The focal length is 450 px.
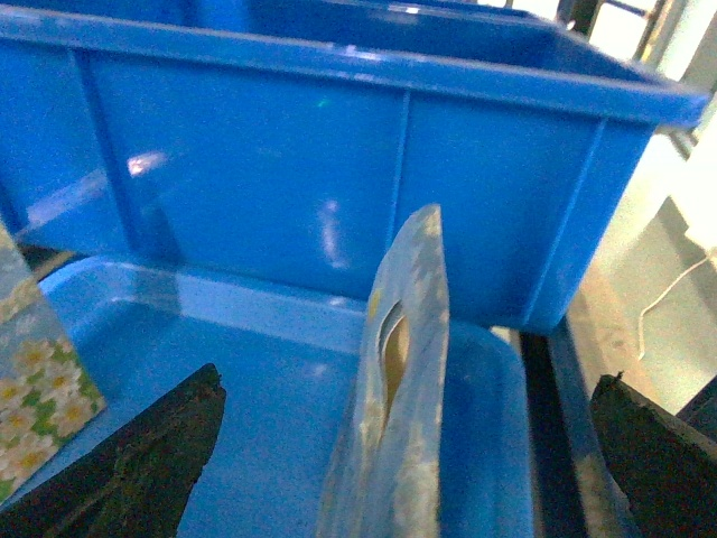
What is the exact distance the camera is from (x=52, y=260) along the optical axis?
0.35 metres

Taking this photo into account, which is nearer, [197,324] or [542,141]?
[542,141]

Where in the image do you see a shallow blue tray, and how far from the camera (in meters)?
[259,335], 0.312 meters

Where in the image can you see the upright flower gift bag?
(392,369)

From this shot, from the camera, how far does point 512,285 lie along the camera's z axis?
282 millimetres

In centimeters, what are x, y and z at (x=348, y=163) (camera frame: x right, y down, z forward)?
(-1.1, -6.4, 24.9)

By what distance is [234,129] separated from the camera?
251mm

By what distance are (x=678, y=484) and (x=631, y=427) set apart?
0.040 ft

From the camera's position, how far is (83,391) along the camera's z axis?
241 mm

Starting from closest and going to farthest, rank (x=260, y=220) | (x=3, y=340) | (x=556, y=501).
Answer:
(x=3, y=340) → (x=556, y=501) → (x=260, y=220)

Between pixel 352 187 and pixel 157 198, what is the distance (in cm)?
13.3

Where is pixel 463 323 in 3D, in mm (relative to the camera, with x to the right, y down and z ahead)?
(63, 30, 298)

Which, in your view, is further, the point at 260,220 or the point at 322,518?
the point at 260,220

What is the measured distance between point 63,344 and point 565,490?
0.28 metres

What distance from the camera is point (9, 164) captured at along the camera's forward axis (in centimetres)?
29.8

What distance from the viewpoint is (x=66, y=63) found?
0.805 ft

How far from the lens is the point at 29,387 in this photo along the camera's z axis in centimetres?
21.6

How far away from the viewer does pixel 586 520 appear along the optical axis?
22.0 cm

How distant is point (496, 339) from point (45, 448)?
0.26 m
